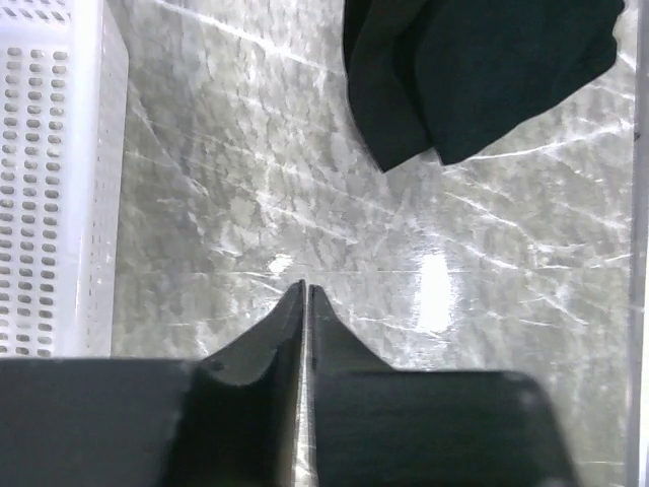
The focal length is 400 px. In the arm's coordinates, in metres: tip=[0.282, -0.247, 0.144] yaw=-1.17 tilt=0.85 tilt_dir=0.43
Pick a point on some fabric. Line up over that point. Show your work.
Fabric: pixel (447, 75)
Where the gripper would land: (322, 264)
Error right in the picture ≈ 0.083 m
Error up in the picture ≈ 0.129 m
Picture right, in the arm's axes = (cos(yaw), sin(yaw)) = (cos(-1.17), sin(-1.17)) = (0.390, -0.921)
Picture up, in the arm's axes = (-sin(yaw), cos(yaw)) = (0.921, 0.390)
Move = error right × picture right + error up × picture up = 0.083 × (0.390, -0.921) + 0.129 × (0.921, 0.390) = (0.151, -0.026) m
Goal = tip + move = (0.282, -0.247) + (0.151, -0.026) = (0.433, -0.273) m
Length of the move = √(0.151² + (-0.026)²) = 0.153 m
Lined up before moving (within 0.02 m)? 0.153 ≥ 0.02, so no
